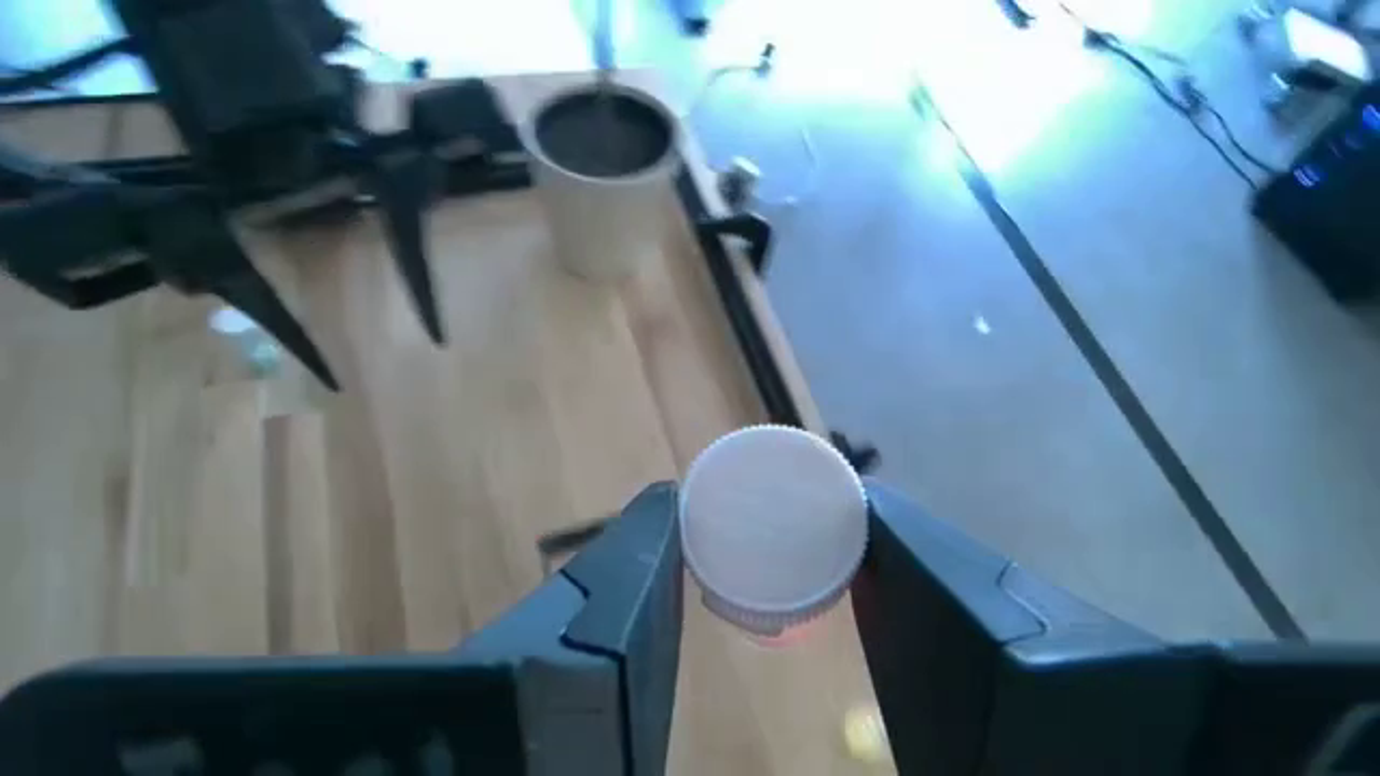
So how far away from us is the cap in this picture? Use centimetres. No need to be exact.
Approximately 10 centimetres.
